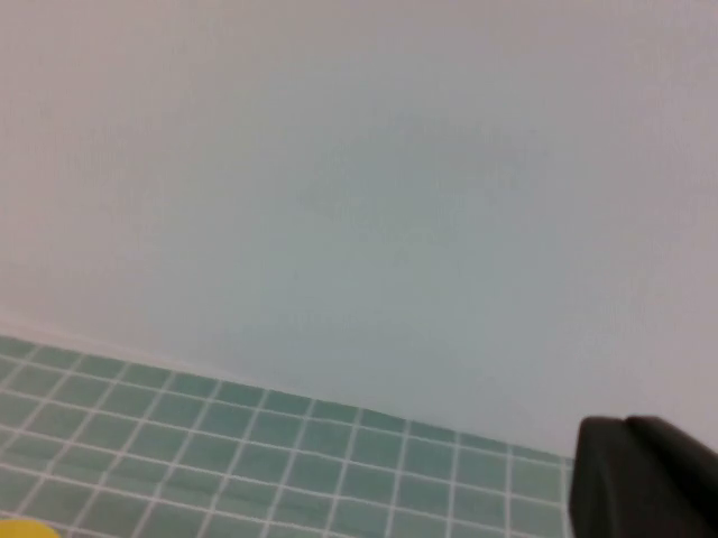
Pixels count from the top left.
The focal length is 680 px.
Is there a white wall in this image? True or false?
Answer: true
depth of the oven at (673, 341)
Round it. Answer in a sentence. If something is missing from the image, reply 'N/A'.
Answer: N/A
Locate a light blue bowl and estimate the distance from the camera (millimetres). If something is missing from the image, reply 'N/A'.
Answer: N/A
